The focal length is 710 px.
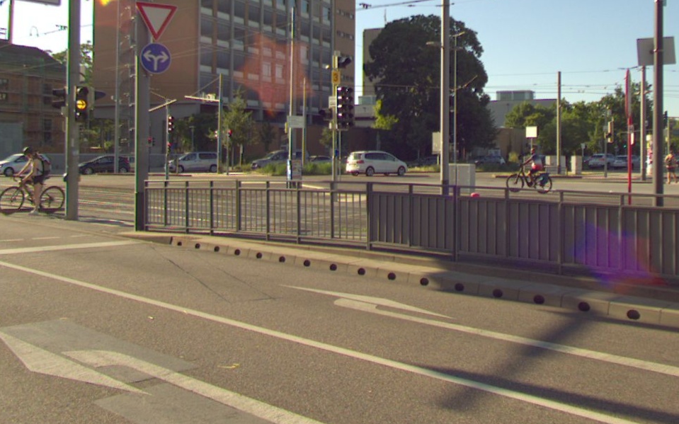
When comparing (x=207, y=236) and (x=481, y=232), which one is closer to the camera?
(x=481, y=232)

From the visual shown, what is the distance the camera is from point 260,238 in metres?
11.8

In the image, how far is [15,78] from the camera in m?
78.0

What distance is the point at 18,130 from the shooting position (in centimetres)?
6918

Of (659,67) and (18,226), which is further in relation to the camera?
(18,226)

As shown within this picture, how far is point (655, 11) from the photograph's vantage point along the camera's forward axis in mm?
7379

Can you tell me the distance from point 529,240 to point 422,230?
59.3 inches

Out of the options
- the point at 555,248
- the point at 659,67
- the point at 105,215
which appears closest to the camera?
the point at 659,67

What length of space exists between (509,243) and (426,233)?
119 centimetres

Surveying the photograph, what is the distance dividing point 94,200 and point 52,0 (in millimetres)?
10148

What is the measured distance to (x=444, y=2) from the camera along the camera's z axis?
2121cm

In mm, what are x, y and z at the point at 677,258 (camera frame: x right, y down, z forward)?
(3483, 454, 7319)

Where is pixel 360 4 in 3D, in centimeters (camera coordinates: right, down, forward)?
(59, -544, 1858)

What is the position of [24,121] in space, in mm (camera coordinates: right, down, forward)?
(-35274, -9963, 79216)

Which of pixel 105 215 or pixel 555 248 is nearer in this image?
pixel 555 248

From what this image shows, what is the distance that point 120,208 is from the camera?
20.8m

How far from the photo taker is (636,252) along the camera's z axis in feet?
24.8

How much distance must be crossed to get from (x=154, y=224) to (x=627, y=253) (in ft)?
36.1

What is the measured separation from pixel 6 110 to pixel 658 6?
80917mm

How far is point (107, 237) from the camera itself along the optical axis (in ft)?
42.6

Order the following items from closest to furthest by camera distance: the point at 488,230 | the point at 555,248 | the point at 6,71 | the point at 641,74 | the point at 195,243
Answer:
the point at 555,248
the point at 488,230
the point at 195,243
the point at 641,74
the point at 6,71

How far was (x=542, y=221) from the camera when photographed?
325 inches

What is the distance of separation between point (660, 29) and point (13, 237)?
10870 millimetres
